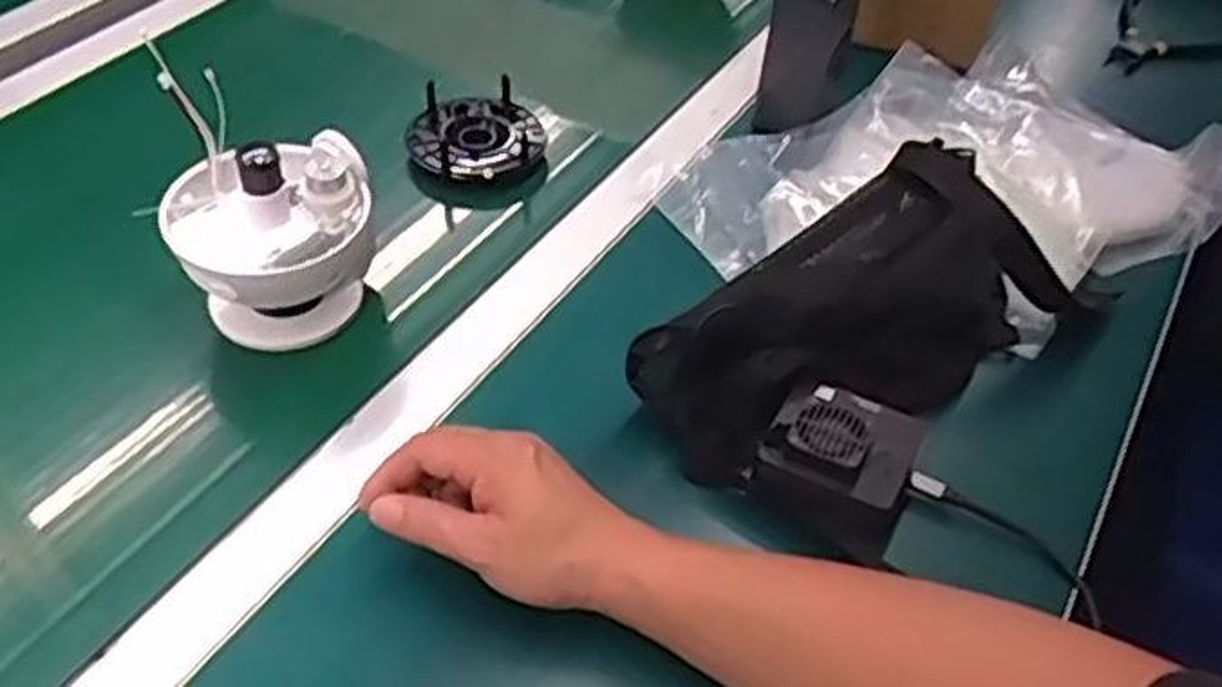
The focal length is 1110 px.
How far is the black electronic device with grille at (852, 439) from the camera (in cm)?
60.2
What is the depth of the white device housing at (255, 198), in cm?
66.6
